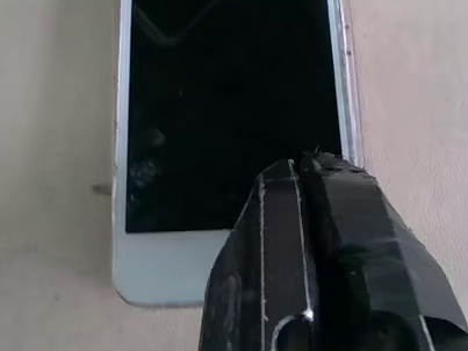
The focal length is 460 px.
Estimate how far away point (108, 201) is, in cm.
11.7
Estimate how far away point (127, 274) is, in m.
0.10
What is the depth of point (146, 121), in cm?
11.0
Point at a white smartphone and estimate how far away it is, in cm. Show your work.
Position in the image: (238, 73)
Edge pixels: (117, 82), (354, 82)
Size in pixels = 354 − 117 = 237 px
Actual size ≈ 5.9 cm
Distance from the camera = focal length × actual size / size in pixels = 460 × 5.9 / 237 = 11.5 cm
